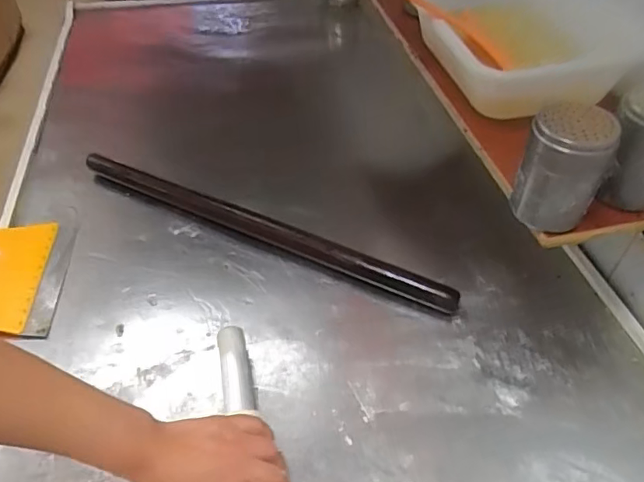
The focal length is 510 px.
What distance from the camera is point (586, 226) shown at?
462mm

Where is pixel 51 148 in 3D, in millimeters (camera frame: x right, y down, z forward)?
(-470, -162, 884)

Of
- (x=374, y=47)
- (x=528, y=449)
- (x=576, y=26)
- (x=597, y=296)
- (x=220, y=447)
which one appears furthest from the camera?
(x=374, y=47)

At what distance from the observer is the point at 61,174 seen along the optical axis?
81.4 centimetres

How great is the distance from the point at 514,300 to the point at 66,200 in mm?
648

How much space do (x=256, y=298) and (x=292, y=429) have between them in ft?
0.580

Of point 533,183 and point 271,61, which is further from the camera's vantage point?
point 271,61

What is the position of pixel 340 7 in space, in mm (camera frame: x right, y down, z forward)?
(45, -569, 1239)

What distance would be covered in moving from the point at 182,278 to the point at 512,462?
0.436 m

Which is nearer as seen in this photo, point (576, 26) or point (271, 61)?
point (576, 26)

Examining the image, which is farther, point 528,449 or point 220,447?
point 528,449

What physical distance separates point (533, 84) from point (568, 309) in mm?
273

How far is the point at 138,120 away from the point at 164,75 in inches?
7.25

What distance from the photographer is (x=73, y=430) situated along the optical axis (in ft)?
1.268

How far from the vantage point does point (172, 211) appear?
75.1 cm

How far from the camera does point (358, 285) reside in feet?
2.129

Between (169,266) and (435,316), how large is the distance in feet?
1.148

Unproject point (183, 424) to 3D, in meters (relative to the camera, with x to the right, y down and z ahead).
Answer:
(-0.127, 0.168, 0.464)

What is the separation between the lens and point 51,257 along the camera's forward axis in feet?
2.212

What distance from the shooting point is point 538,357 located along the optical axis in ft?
1.888

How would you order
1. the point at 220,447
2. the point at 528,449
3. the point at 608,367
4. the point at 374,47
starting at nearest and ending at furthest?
1. the point at 220,447
2. the point at 528,449
3. the point at 608,367
4. the point at 374,47

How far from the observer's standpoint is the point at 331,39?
1148 mm

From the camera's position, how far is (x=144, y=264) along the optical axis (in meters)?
0.674
